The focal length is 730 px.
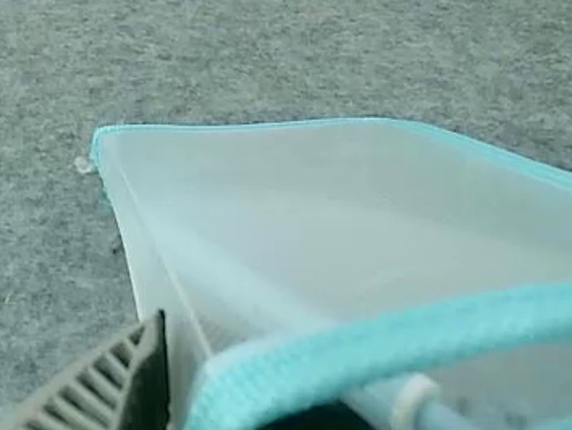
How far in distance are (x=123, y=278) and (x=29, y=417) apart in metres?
0.170

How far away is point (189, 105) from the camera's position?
346 mm

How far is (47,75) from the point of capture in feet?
1.150

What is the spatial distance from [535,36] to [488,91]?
6.3 cm

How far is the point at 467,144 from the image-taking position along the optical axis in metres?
0.317

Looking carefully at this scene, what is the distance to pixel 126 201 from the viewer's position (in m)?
0.267

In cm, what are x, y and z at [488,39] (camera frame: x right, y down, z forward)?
(11.1, -9.6, 40.8)

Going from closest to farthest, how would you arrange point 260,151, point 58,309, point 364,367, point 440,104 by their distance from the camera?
point 364,367
point 58,309
point 260,151
point 440,104

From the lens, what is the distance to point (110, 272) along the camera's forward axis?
26.9 centimetres

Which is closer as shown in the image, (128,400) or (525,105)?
(128,400)

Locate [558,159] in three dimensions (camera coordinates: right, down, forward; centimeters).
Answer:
(12.4, -2.5, 34.0)

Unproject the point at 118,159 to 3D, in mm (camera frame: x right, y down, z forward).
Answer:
(-67, -22, 289)

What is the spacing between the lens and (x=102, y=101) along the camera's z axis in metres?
0.341

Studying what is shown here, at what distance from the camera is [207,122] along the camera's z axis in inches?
13.31

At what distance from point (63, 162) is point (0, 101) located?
53mm

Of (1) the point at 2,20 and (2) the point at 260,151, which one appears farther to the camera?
(1) the point at 2,20

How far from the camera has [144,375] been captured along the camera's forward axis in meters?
0.115

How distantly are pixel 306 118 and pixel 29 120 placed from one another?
12.8 centimetres

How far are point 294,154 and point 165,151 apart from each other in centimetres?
5.3

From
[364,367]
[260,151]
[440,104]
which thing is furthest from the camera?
[440,104]

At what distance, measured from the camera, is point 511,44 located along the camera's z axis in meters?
0.406

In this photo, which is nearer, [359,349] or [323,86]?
[359,349]

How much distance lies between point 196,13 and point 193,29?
0.016m
